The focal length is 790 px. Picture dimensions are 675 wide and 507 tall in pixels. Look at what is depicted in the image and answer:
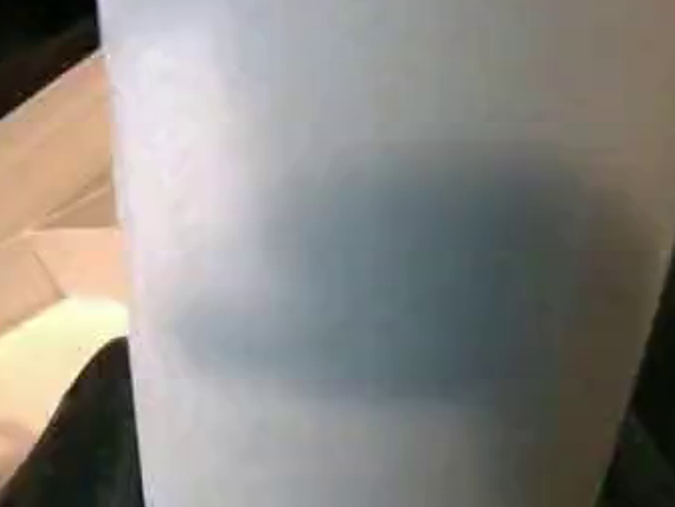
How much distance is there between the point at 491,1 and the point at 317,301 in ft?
0.064

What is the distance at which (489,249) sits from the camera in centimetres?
4.8

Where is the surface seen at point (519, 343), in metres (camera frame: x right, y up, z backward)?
(0.012, -0.006, -0.051)

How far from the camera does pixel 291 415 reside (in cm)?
5.3

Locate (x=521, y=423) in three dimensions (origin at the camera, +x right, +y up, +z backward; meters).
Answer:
(0.013, -0.012, -0.055)

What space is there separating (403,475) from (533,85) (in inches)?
1.07

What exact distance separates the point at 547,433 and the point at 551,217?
1.7 centimetres

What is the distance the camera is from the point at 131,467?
0.069 meters

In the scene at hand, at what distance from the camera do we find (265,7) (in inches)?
1.70

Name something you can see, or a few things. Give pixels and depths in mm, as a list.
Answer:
- tube (431,235): 47 mm

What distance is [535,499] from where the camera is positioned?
0.058 metres

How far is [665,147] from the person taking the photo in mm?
49

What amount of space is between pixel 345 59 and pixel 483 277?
0.051 feet

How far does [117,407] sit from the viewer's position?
0.244ft

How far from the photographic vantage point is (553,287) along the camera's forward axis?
0.165 ft
